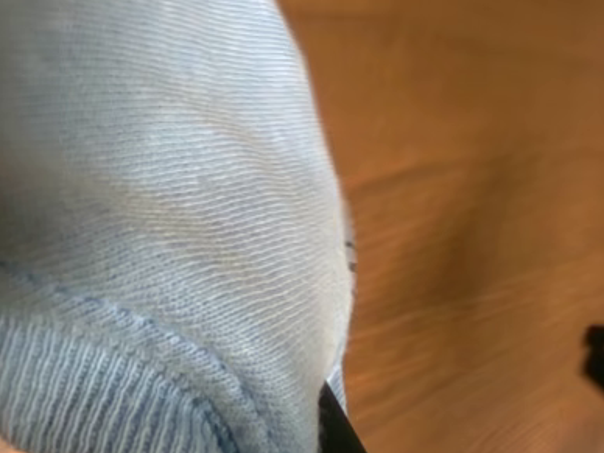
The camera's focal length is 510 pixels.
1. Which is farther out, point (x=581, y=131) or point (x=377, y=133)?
point (x=581, y=131)
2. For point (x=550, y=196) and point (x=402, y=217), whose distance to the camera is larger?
point (x=550, y=196)
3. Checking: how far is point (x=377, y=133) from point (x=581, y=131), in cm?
~29.9 cm
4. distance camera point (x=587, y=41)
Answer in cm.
~49.9 cm
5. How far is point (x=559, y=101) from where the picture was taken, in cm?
~48.8 cm
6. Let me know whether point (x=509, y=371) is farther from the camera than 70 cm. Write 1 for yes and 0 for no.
0
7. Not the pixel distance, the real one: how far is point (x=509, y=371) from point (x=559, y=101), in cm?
~26.9 cm
